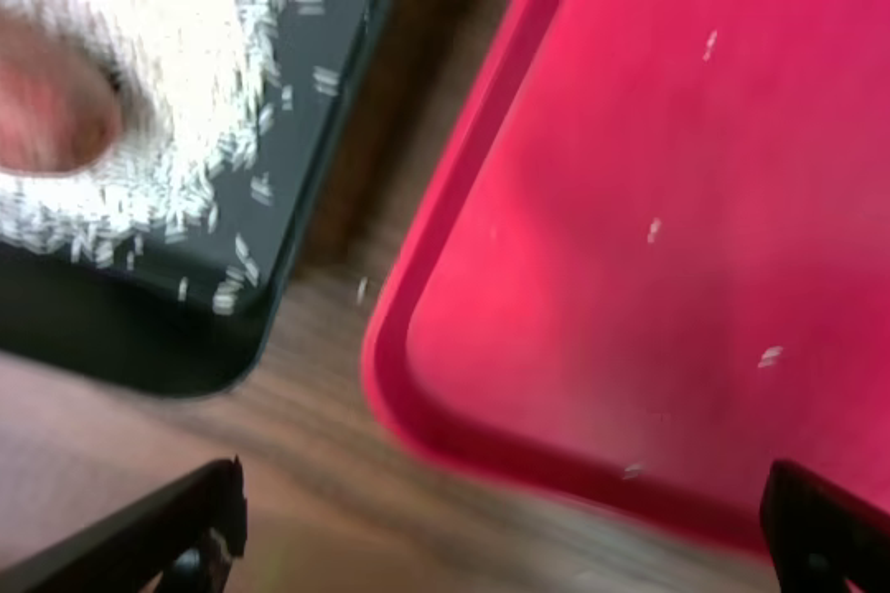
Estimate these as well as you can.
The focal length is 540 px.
**Question:** Need the left-right offset of the black tray at <86, 320> wrt the fingertips. (in cm)
**Answer:** left by 13.3 cm

**Question:** Tell me whether the jaws would still fall short of the black tray at <86, 320> once pushed 10 cm along their axis.
**Answer:** nope

